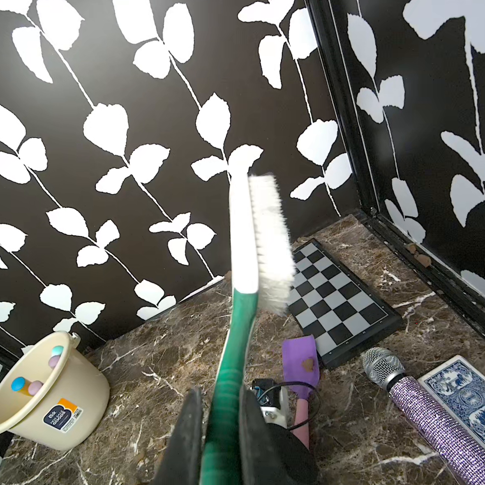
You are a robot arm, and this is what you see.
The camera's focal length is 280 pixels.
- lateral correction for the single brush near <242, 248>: right
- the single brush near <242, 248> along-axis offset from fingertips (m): 0.052
